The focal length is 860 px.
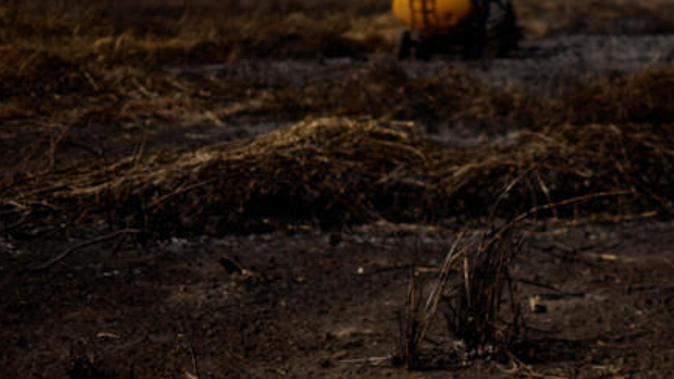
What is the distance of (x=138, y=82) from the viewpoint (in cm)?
1271

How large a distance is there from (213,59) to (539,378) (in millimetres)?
13433

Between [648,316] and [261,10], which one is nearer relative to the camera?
[648,316]

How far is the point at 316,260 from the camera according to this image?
6.21 meters

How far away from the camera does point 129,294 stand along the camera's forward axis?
5.70m

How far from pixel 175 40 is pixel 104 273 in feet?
37.1

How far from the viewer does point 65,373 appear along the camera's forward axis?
15.0 feet

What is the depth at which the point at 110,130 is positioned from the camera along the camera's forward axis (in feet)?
34.6

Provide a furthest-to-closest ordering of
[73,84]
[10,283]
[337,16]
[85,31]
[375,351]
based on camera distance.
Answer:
[337,16] → [85,31] → [73,84] → [10,283] → [375,351]

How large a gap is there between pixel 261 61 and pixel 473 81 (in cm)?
617

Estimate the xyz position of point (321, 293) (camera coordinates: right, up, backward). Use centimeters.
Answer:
(-9, -67, -562)

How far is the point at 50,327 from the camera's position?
17.1ft

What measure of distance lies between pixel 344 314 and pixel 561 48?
1410 centimetres

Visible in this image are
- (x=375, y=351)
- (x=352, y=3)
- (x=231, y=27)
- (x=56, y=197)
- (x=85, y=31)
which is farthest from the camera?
(x=352, y=3)

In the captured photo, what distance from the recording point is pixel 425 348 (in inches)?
182

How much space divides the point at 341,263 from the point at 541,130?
2.79 metres

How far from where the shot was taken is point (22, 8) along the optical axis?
18.5 meters

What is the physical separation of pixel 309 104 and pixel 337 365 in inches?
266

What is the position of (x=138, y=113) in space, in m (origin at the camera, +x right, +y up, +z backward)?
(-2.34, 0.89, -11.29)

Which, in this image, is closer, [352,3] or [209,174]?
[209,174]

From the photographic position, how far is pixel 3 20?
16251mm

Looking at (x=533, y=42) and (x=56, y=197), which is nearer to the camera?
(x=56, y=197)

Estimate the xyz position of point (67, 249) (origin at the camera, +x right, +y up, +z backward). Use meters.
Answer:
(-1.83, -0.44, -6.46)
